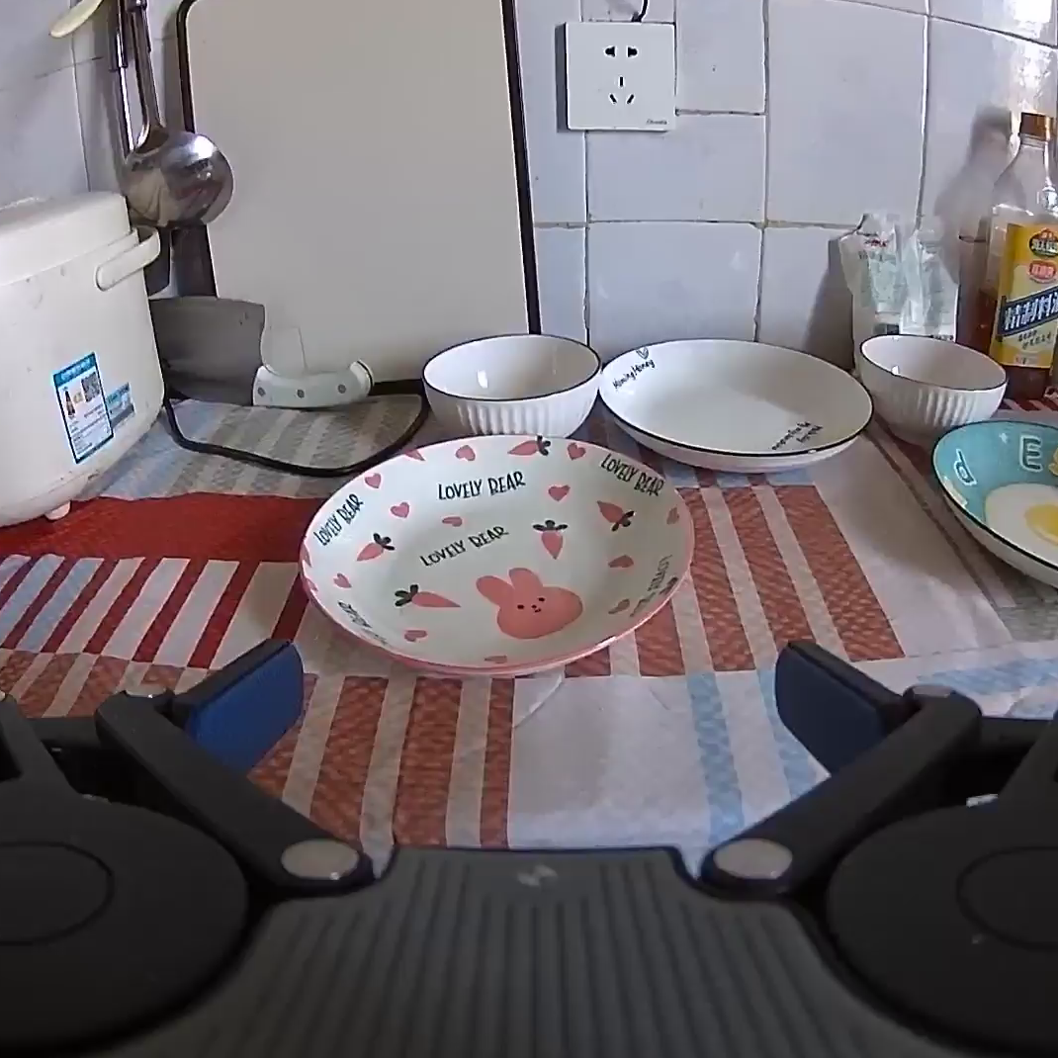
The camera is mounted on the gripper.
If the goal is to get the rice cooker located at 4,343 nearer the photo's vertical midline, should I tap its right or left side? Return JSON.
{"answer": "left"}
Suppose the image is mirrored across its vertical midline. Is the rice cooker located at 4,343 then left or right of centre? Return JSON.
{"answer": "right"}
